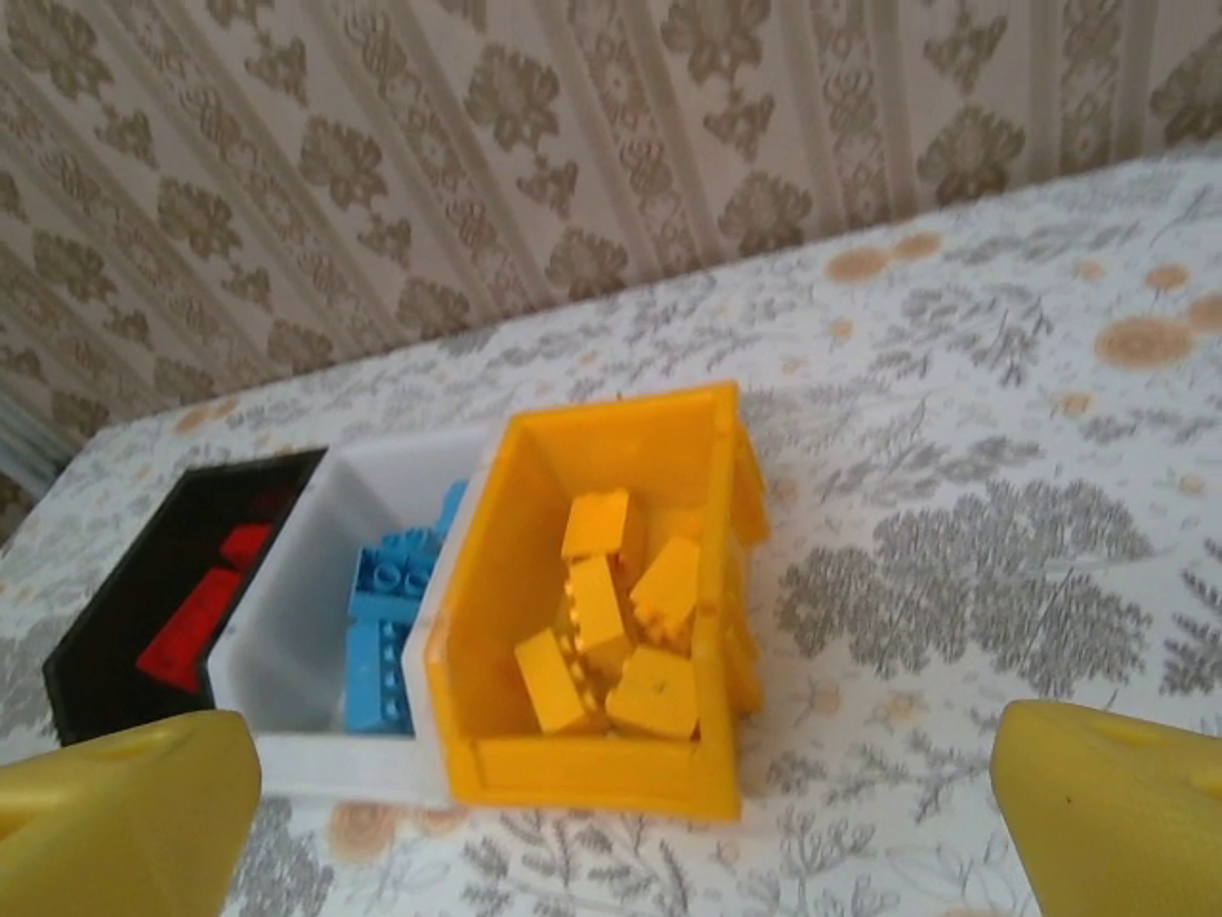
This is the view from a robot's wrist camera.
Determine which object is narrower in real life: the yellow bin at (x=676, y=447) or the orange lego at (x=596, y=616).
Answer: the orange lego
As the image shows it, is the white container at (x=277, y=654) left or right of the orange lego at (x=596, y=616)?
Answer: left
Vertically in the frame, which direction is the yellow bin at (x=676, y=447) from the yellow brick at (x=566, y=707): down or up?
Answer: up
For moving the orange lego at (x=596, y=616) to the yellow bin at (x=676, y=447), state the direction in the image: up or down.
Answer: up
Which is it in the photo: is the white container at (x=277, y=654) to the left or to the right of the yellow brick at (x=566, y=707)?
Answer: left
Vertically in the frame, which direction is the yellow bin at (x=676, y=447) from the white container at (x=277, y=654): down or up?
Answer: up
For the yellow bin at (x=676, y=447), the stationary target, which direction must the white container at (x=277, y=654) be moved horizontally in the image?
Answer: right
